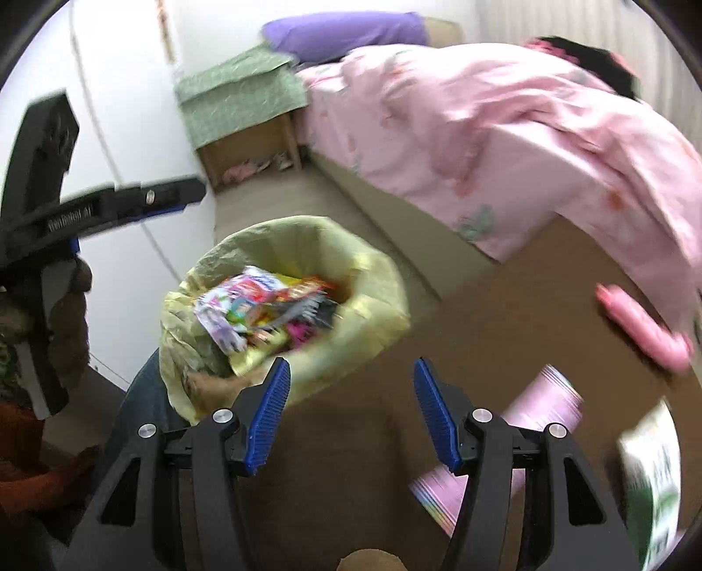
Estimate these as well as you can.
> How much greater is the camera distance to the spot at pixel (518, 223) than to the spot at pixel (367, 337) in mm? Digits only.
171
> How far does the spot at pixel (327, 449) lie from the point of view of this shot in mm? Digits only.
138
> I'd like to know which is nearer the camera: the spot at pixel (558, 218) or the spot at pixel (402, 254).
spot at pixel (558, 218)
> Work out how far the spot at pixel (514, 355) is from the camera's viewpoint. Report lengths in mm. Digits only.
160
